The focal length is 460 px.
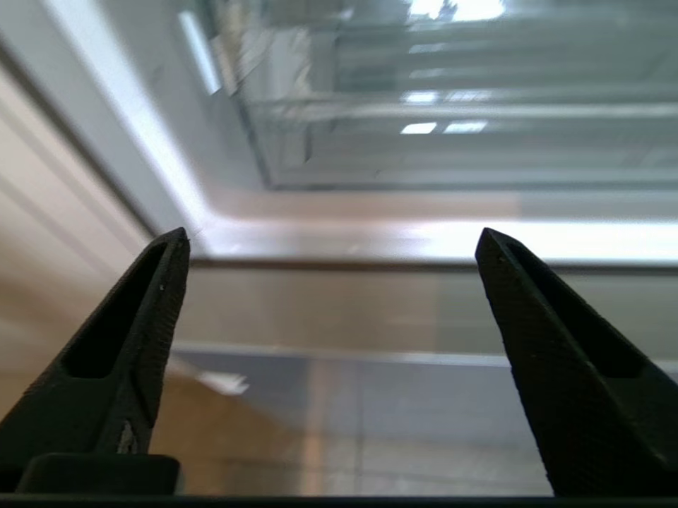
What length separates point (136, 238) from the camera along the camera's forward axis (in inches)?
14.22

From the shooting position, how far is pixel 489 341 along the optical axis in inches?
12.16

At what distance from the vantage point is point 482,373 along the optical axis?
33.0cm

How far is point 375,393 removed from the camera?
423 millimetres

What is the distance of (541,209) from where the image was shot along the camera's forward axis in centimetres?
29.5

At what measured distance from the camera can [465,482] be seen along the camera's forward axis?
943mm

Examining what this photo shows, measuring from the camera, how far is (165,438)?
100.1 cm

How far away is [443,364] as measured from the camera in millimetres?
312
